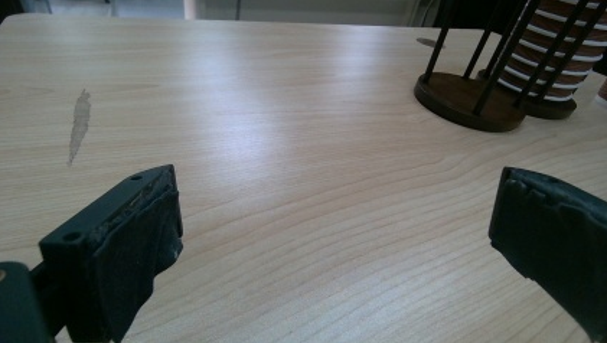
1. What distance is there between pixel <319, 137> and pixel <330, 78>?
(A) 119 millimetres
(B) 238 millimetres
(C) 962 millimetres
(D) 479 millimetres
(A)
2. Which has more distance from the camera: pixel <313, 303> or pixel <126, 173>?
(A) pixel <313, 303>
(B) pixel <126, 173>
(B)
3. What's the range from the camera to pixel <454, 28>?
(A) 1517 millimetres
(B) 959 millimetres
(A)
